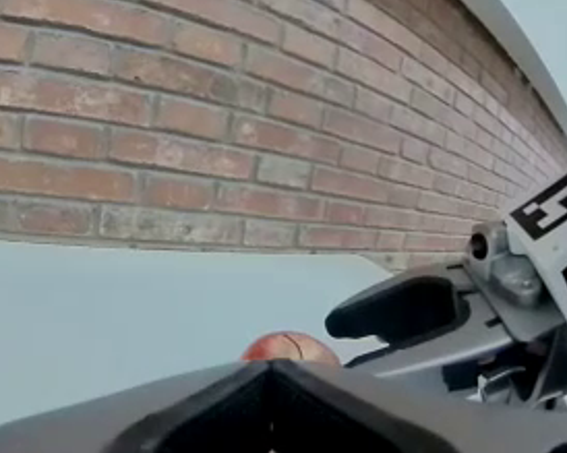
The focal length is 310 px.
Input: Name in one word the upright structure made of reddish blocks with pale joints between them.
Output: Wall
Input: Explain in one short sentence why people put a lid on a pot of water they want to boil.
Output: A lid traps heat so the water boils sooner.
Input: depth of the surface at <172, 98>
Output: around 16.9 in
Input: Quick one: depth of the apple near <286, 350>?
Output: around 7.8 in
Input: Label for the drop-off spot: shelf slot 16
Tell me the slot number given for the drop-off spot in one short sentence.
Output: The drop-off spot is shelf slot 16.
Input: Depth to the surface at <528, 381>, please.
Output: around 5.5 in
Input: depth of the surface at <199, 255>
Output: around 20.4 in
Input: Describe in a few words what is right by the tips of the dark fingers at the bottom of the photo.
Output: A round, reddish object
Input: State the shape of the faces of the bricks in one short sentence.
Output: The bricks have rectangular faces.
